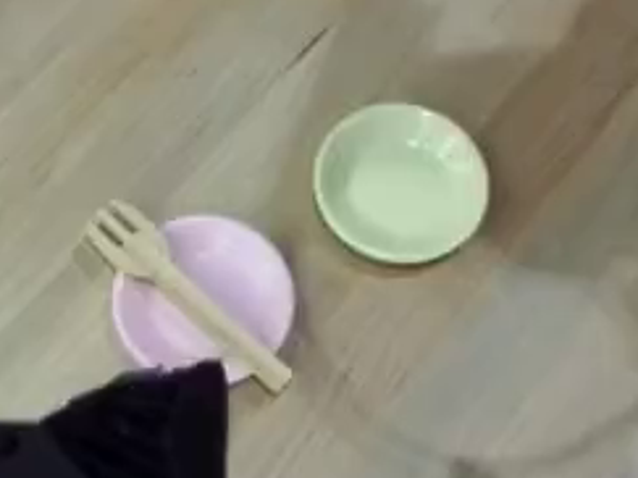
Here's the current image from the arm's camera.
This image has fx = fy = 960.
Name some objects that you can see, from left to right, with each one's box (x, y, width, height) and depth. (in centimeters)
- wooden fork: [87, 200, 204, 194]; 42.1 cm
- pink plate: [113, 215, 181, 168]; 42.6 cm
- green plate: [312, 102, 176, 163]; 44.1 cm

